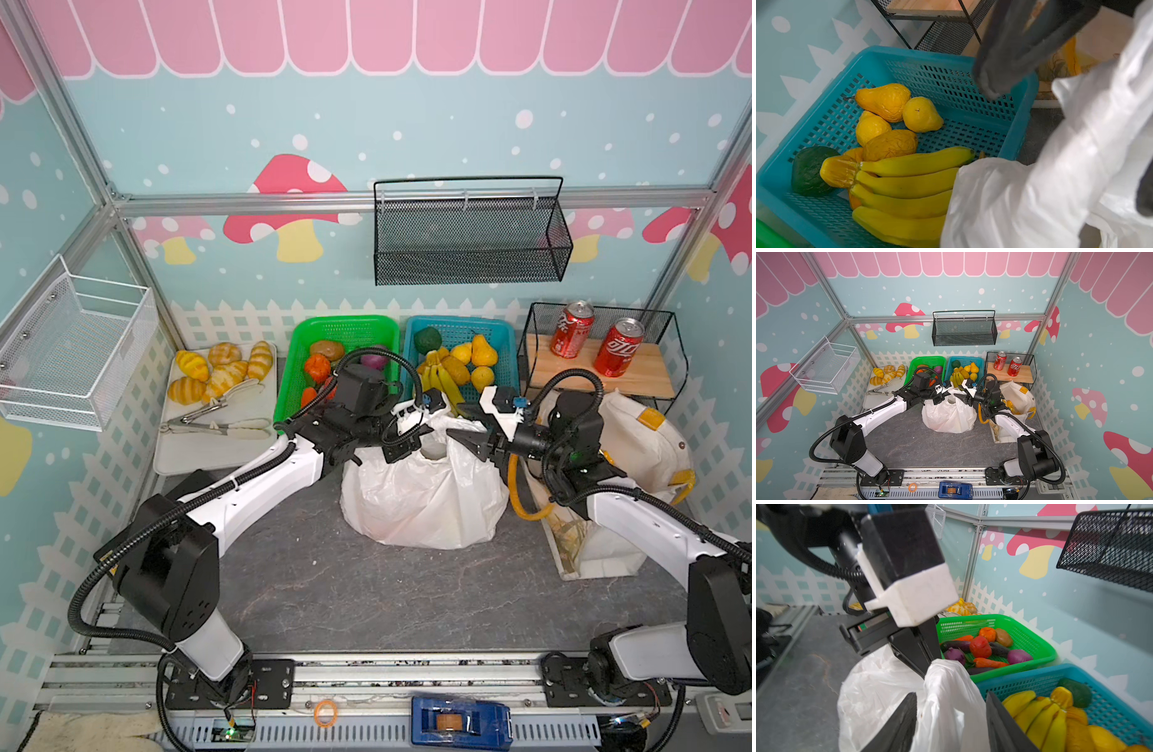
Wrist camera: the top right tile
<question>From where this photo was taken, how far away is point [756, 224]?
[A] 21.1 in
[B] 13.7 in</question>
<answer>B</answer>
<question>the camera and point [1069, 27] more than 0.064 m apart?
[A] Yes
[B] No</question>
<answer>A</answer>
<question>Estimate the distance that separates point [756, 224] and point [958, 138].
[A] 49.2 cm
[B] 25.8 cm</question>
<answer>B</answer>
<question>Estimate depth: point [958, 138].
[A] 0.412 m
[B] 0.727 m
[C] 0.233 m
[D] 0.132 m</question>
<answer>A</answer>
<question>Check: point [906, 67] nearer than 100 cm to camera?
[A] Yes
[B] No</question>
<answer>A</answer>
